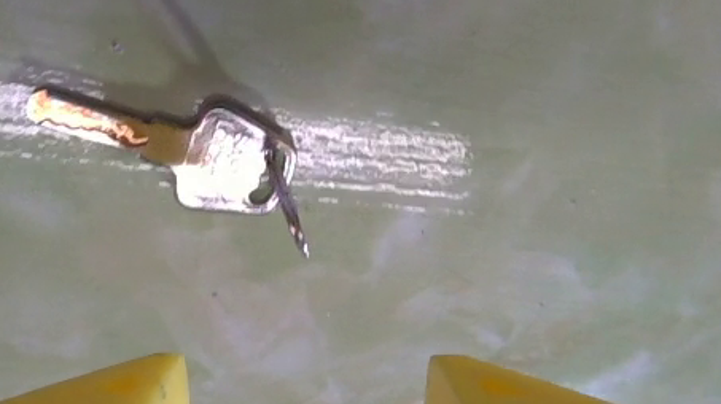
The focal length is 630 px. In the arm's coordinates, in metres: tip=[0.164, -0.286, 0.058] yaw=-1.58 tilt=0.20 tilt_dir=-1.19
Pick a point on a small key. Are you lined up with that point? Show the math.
Small key: at (226, 156)
Spot straight below the gripper: (270, 203)
Error right in the picture: about -0.008 m
Error up in the picture: about 0.012 m
Picture right, in the arm's axes = (cos(yaw), sin(yaw)) = (cos(-1.58), sin(-1.58)) = (-0.009, -1.000)
Picture up, in the arm's axes = (-sin(yaw), cos(yaw)) = (1.000, -0.009)
Move = error right * picture right + error up * picture up = -0.008 * (-0.009, -1.000) + 0.012 * (1.000, -0.009) = (0.012, 0.008) m
New position = tip + move = (0.164, -0.286) + (0.012, 0.008) = (0.176, -0.278) m
Distance to move = sqrt(0.012^2 + 0.008^2) = 0.014 m
Lined up (within 0.02 m)? 0.014 < 0.02, so yes
